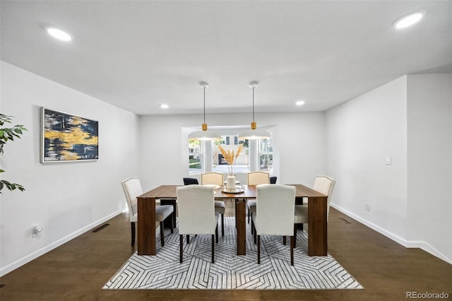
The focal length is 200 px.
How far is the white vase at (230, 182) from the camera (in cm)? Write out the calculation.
Edge pixels: (231, 175), (230, 189)
Physical span ≈ 20.4 cm
Apparent span = √((231 - 230)² + (189 - 175)²) = 14 px
Depth = focal length × physical span / apparent span = 200 × 20.4 / 14 = 291.4 cm
